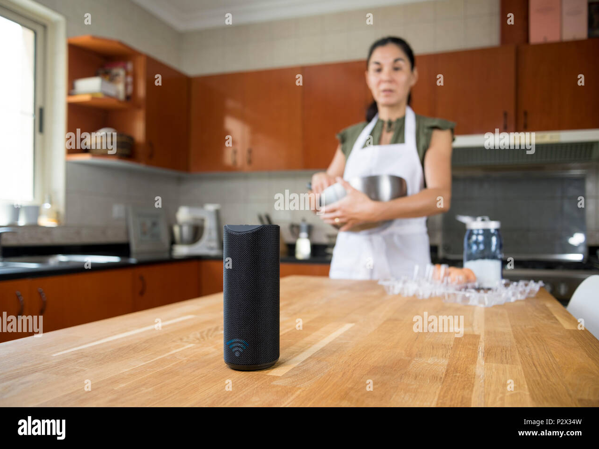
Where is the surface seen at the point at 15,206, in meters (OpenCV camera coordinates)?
(-1.41, -0.09, 2.37)

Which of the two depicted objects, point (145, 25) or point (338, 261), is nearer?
point (338, 261)

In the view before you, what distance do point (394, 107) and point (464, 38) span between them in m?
1.80

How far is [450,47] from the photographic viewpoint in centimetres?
326

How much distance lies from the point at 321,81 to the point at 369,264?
178 centimetres

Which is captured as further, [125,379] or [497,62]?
[497,62]

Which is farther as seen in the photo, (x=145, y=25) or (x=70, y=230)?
(x=145, y=25)

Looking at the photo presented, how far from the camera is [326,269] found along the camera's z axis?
9.22ft

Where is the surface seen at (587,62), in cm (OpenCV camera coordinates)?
(165, -92, 272)

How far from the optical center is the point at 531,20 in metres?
2.91

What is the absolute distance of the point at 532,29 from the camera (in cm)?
290

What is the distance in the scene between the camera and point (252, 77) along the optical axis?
3319mm

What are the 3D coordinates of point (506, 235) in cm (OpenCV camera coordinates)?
(133, 7, 305)

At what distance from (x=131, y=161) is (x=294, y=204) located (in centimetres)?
124

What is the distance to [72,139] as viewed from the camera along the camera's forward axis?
2764 millimetres

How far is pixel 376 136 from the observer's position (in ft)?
6.11

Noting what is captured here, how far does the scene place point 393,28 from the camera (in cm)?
337

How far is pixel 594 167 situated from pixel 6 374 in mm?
3301

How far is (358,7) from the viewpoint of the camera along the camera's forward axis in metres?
3.45

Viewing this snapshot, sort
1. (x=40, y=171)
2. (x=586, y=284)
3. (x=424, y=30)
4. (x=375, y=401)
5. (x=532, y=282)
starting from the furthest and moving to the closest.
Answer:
(x=424, y=30) → (x=40, y=171) → (x=532, y=282) → (x=586, y=284) → (x=375, y=401)

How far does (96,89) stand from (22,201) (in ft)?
2.43

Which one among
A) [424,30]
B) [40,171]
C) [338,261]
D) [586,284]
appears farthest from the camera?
[424,30]
